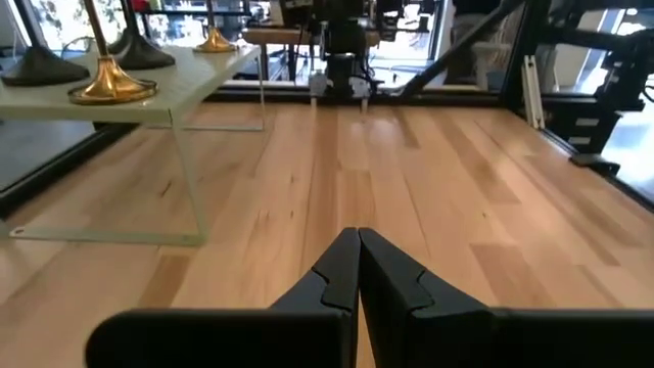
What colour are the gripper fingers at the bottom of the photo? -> Black
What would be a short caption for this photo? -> Black gripper over a wood-plank surface
From the point at (x=213, y=274), how far is the gold holder @ (x=107, y=87) in inches? Digits only. -> 7
Which is at less depth: the point at (x=263, y=246) or the gold holder @ (x=107, y=87)? -> gold holder @ (x=107, y=87)
Which one is closer to the lens, the point at (x=213, y=274) or the point at (x=86, y=232), in this image? -> point at (x=213, y=274)
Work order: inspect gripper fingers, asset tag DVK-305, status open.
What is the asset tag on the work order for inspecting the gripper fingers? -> The asset tag is DVK-305.
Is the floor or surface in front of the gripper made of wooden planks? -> Yes, it looks like wood planks.
